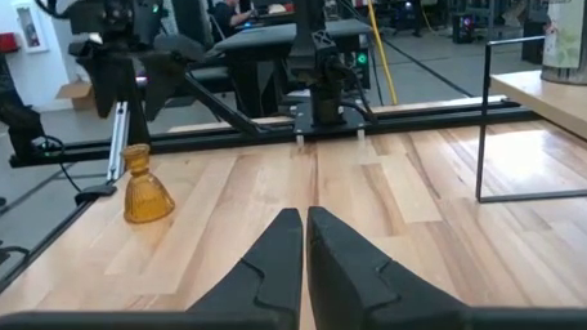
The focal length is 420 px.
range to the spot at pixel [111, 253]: 18.5 in
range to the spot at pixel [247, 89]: 49.1 in
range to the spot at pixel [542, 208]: 18.6 in
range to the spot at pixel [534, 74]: 16.8 in
